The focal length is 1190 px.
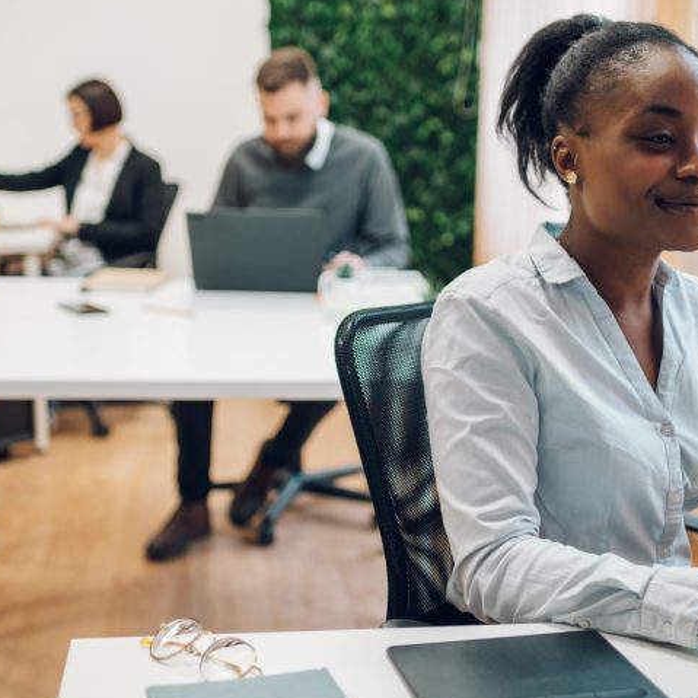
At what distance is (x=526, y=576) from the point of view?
1.27 metres

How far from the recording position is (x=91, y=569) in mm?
3283

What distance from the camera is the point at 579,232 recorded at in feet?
4.94

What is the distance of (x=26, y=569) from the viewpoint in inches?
129

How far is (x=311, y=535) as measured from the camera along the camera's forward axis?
3551 mm

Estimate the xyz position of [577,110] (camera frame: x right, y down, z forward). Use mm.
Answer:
(280, -292, 1446)

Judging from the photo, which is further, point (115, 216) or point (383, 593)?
point (115, 216)

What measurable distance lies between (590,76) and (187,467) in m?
2.18

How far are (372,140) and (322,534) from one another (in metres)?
1.29

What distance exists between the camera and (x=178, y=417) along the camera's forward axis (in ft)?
10.9

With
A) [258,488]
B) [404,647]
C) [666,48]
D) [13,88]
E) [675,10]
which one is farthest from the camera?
[13,88]

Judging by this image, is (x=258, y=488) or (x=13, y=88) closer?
(x=258, y=488)

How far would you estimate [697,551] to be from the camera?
2.80 m

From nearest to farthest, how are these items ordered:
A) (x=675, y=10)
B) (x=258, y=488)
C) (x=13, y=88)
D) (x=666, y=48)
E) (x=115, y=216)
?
(x=666, y=48) → (x=675, y=10) → (x=258, y=488) → (x=115, y=216) → (x=13, y=88)

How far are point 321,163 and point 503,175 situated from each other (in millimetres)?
1318

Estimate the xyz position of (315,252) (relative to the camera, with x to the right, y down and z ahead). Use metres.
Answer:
(-0.08, -0.24, 3.00)

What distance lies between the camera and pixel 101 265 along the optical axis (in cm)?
400

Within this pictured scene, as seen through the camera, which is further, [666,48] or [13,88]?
[13,88]

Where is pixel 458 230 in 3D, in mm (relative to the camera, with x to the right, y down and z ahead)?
(514, -555, 5572)

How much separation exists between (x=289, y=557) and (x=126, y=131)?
105 inches

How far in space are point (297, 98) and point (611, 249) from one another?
7.49 feet

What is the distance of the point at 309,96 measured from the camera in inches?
145

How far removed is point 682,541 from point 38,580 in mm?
2151
